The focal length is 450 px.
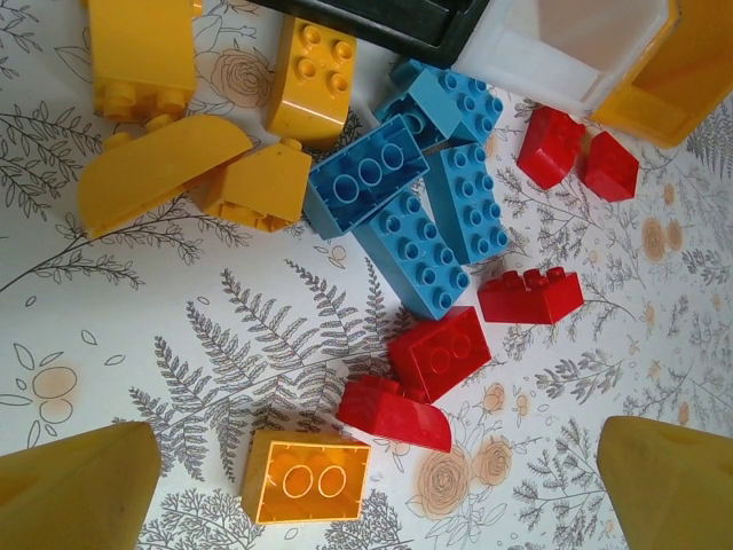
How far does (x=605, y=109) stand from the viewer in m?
0.290

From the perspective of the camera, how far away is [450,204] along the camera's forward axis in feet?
0.796

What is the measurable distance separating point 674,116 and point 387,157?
252mm

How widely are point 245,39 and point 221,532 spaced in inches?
8.46

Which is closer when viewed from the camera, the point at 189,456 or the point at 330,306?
the point at 189,456

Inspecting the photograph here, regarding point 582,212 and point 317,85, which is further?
point 582,212

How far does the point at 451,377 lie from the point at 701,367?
1.136 ft

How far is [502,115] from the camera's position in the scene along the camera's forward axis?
0.293 metres

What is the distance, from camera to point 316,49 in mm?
199

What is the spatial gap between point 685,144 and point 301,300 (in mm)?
436

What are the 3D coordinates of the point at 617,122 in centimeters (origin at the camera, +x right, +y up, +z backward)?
(17.1, 10.6, -30.5)

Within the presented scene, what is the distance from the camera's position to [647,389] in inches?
14.65

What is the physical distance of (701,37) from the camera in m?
0.341

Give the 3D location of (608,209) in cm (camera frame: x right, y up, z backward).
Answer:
(19.1, 5.3, -35.5)

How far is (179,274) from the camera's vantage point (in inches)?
7.13

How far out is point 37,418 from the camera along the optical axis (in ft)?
0.503

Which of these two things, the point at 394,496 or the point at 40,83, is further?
the point at 394,496

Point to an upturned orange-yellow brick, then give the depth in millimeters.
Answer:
[307, 476], 185 millimeters

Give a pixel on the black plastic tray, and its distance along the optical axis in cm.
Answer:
[391,23], 20.1 cm
